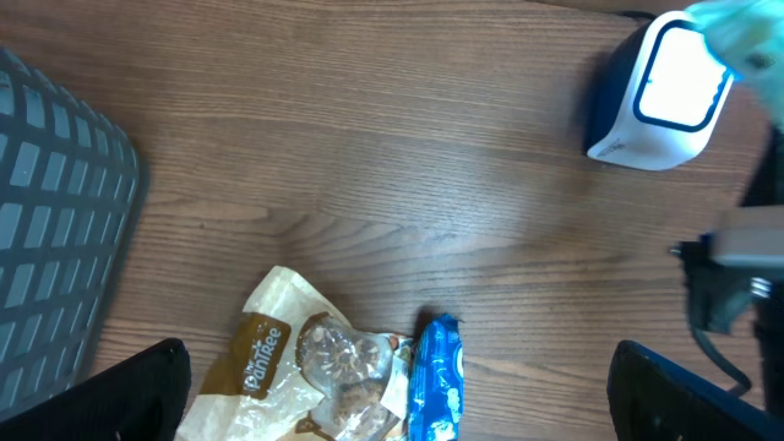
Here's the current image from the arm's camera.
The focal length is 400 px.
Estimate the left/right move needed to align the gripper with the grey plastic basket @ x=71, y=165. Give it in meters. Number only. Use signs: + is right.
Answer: -0.220
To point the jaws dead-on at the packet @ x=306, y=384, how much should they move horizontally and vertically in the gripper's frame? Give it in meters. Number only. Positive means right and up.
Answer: -0.077, -0.210
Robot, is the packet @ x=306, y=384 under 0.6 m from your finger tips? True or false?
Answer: true
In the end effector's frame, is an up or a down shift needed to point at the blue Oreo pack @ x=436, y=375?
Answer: down
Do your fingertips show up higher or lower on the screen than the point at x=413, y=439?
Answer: higher
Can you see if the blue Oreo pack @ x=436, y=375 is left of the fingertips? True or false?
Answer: false
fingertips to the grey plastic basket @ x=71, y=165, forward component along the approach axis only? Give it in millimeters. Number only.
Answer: 186
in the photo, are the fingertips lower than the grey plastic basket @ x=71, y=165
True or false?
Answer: true
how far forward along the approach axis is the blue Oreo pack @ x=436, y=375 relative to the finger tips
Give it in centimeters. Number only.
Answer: 18.4
